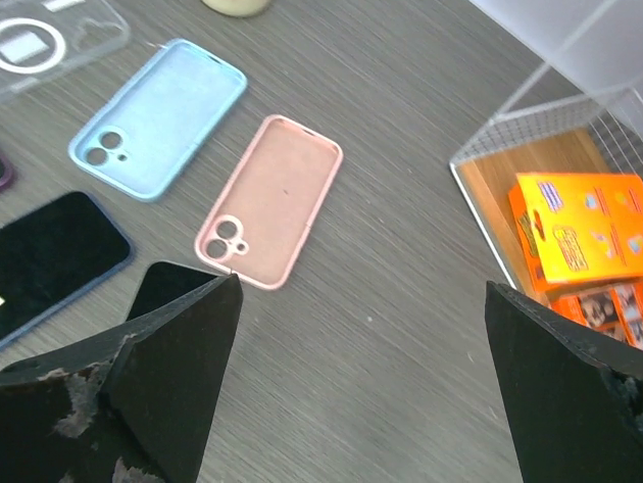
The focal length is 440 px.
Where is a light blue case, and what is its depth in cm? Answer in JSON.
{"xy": [136, 145], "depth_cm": 35.7}
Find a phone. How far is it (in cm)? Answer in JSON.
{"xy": [15, 274], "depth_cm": 29.8}
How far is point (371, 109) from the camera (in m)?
0.445
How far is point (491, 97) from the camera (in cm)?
50.3
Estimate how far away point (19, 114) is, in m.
0.342
